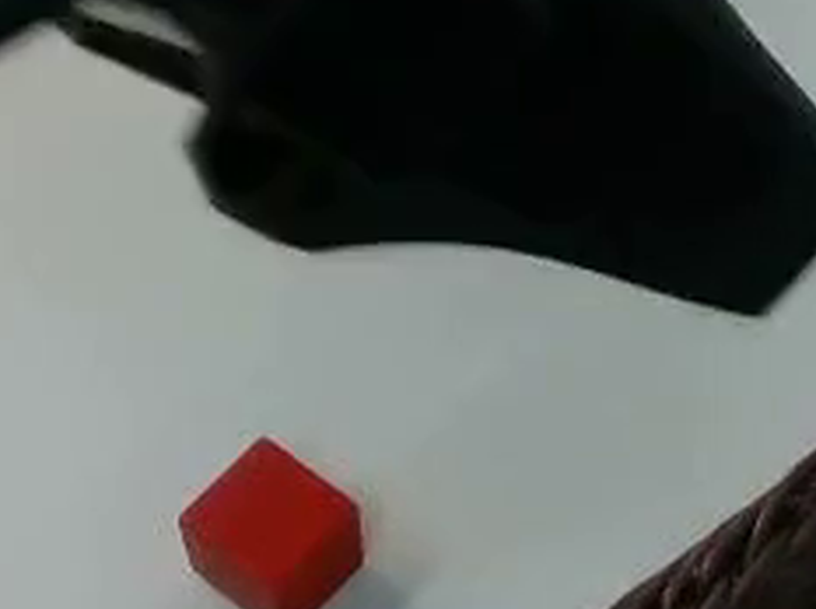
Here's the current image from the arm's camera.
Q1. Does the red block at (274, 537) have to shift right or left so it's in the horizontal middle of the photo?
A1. Right.

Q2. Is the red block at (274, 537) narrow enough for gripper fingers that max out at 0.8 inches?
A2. Nope.

